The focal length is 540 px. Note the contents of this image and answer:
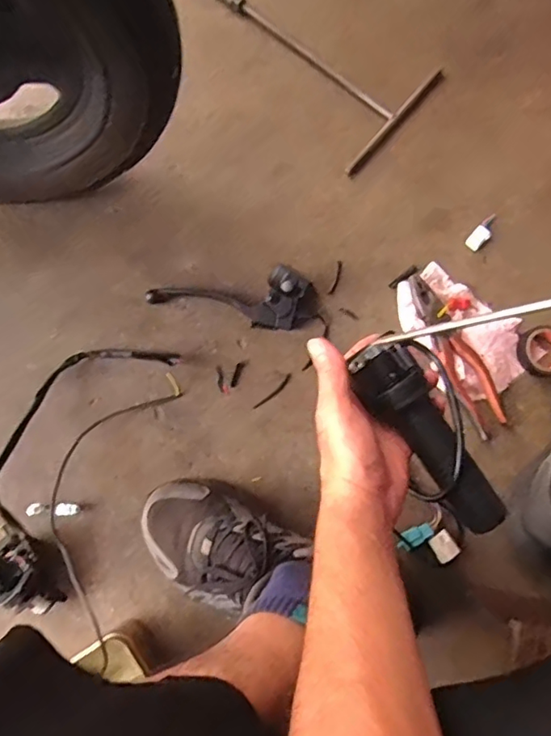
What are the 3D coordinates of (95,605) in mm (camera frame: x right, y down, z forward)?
(-181, 238, 551)

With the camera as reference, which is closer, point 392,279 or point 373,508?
point 373,508

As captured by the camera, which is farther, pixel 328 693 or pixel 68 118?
pixel 68 118

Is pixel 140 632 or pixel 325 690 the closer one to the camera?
pixel 325 690

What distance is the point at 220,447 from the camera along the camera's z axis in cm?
59.3

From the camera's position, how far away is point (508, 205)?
67.5 centimetres

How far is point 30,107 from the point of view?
674mm

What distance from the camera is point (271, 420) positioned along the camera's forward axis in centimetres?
60.4

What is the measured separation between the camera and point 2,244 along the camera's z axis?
61.9 centimetres

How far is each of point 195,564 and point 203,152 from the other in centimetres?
47.8

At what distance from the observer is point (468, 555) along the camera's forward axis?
1.853 ft

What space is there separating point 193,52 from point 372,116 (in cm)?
24.4

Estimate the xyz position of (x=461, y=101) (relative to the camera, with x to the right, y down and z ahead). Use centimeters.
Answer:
(25.0, -35.8, 72.0)

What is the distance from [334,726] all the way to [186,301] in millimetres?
469

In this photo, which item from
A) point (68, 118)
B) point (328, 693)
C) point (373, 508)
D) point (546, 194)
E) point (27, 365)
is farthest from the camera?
point (546, 194)

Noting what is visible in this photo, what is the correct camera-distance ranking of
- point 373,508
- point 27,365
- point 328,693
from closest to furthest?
point 328,693
point 373,508
point 27,365

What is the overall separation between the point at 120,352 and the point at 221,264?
15.6cm

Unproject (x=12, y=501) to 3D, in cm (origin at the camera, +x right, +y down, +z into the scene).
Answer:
(-27.3, 13.8, 56.8)

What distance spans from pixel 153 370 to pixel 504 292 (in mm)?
420

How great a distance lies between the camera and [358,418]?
14.85 inches

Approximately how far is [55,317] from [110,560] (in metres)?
0.270

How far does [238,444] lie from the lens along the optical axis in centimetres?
59.5

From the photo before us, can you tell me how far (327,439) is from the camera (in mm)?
373
